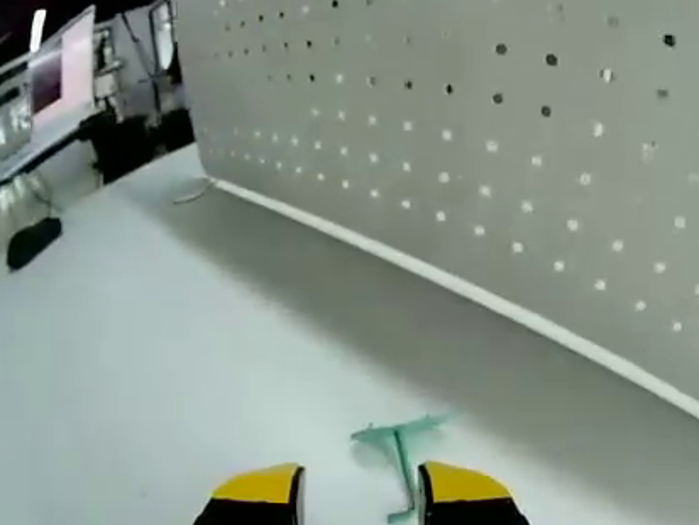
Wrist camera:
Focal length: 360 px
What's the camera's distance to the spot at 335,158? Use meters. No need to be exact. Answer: Somewhere near 0.25 m.
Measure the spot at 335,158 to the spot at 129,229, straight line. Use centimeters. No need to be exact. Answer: Roughly 25 cm.
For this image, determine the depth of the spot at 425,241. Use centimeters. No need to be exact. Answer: The camera is 23 cm from the spot at 425,241.
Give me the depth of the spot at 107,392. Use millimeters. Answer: Its depth is about 175 mm.
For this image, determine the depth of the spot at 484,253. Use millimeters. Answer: Somewhere near 202 mm.
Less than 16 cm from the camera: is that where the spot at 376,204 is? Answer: nope
